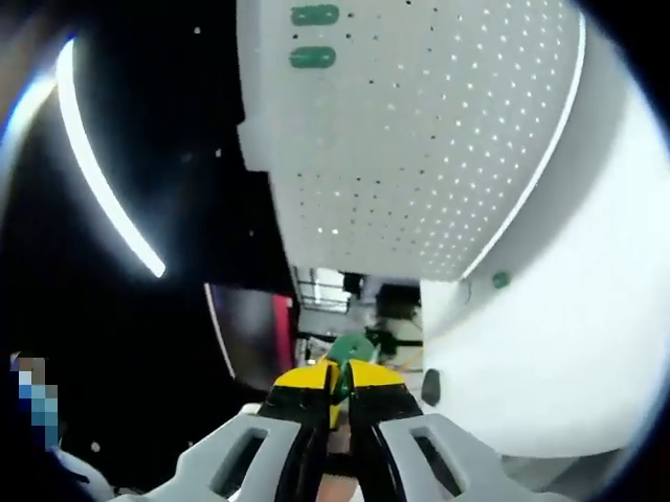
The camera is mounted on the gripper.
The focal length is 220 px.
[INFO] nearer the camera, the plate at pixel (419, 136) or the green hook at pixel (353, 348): the green hook
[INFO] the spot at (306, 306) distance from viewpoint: 6076 millimetres
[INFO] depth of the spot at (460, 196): 267 millimetres
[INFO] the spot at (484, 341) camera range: 312 millimetres
